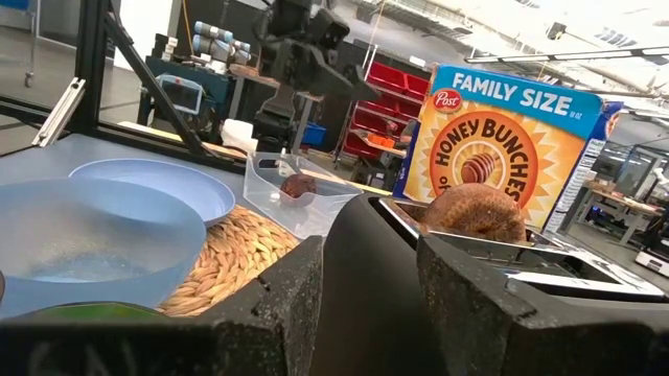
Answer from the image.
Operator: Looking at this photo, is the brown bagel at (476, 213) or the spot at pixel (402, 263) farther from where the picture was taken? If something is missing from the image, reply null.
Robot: The brown bagel at (476, 213)
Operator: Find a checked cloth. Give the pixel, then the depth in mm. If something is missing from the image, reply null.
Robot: null
